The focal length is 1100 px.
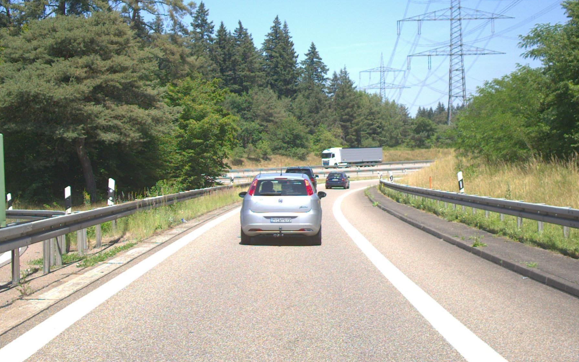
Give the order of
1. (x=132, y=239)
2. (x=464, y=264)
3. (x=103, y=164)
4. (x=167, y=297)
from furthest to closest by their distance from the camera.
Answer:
(x=103, y=164), (x=132, y=239), (x=464, y=264), (x=167, y=297)

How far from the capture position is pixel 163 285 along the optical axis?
14.5m

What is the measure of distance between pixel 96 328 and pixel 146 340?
2.85ft

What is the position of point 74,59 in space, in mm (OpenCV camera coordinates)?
(-9409, -5272, 48224)

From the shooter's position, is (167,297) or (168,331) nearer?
(168,331)

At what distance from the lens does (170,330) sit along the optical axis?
10385mm

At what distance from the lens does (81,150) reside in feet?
164

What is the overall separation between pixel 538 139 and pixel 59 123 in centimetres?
2491

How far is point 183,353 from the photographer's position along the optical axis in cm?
909

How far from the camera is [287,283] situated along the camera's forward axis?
14.9 meters

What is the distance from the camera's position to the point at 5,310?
11688 mm

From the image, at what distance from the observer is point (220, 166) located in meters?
67.7

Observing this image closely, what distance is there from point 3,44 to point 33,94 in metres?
15.7

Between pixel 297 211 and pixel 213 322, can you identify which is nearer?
pixel 213 322

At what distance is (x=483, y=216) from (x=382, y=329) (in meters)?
17.4

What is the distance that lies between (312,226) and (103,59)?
28.7m

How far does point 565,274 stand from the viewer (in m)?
15.2

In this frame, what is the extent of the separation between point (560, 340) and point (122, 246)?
13.6 m

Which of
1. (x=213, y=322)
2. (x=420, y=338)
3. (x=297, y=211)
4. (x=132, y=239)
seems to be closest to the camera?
(x=420, y=338)

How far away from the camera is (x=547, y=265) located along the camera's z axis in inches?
640

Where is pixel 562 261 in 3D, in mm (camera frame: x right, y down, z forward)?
(4160, 1221, 16829)

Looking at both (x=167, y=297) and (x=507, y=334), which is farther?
(x=167, y=297)

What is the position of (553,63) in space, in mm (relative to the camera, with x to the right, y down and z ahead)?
(13195, -5857, 55234)
